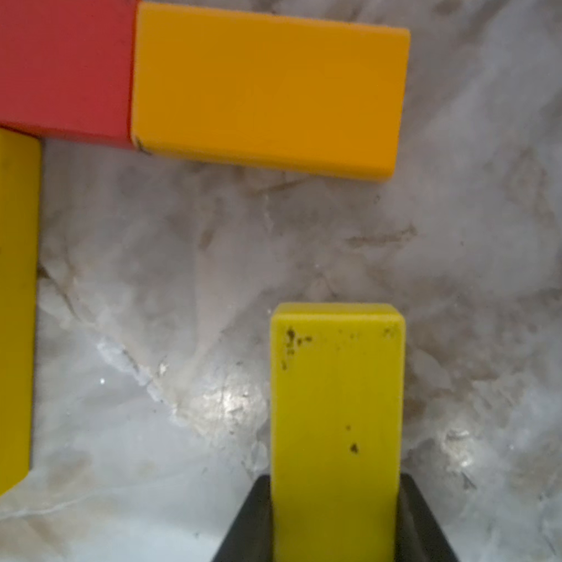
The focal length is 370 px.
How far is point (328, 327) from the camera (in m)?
0.077
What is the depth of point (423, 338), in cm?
10.1
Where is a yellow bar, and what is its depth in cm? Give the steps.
Position in the image: (251, 89)
Opposite edges: (133, 77), (401, 105)
Apparent span = sqrt((401 - 133)**2 + (105 - 77)**2) = 269 px
Physical span ~ 6.0 cm
Depth = focal length * physical span / apparent span = 370 * 6.0 / 269 = 8.3 cm
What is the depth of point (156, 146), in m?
0.085
